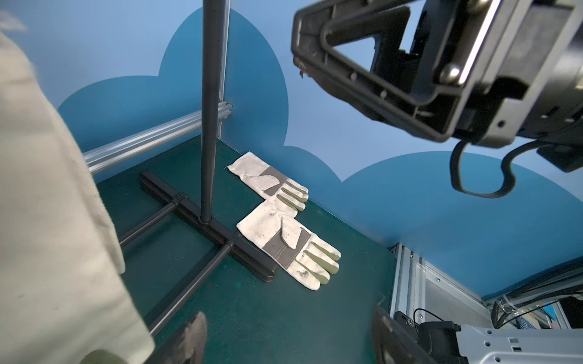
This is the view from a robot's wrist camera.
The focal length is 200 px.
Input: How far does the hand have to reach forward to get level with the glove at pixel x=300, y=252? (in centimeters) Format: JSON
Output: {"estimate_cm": 32.8}
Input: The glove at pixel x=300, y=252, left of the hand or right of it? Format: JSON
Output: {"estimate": "right"}
